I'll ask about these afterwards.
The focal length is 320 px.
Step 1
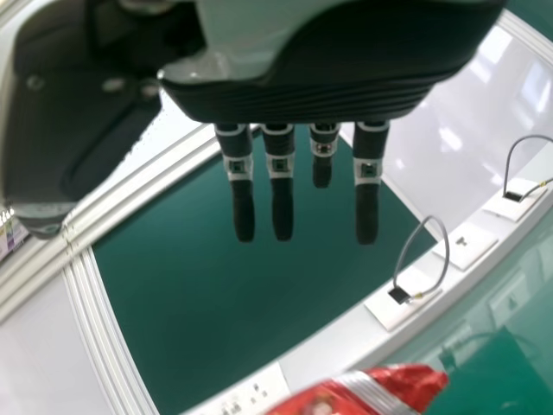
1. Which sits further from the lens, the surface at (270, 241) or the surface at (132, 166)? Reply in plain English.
Of the surface at (132, 166) and the surface at (270, 241), the camera is farther from the surface at (132, 166).
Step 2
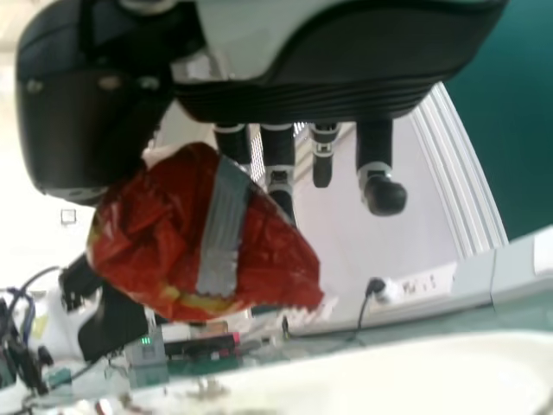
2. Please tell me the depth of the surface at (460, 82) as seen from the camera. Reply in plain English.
Measured from the camera, the surface at (460, 82) is 25.4 inches away.
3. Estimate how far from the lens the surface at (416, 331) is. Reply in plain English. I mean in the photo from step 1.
The z-distance from the camera to the surface at (416, 331) is 17.6 inches.
